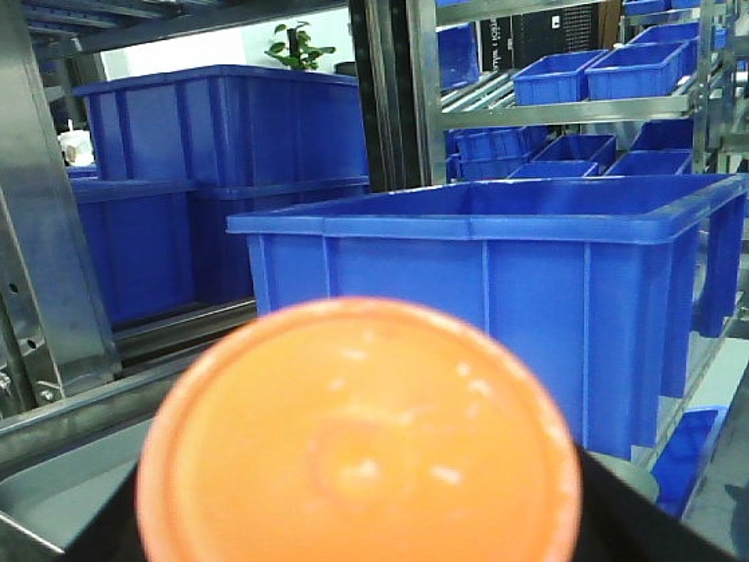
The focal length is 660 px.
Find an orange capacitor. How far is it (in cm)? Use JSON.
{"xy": [359, 470], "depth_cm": 8.1}
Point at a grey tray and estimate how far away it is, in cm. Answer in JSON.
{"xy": [67, 490], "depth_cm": 47.4}
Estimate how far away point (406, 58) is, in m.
1.06
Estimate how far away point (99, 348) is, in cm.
63.4
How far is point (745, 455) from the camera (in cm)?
42.7
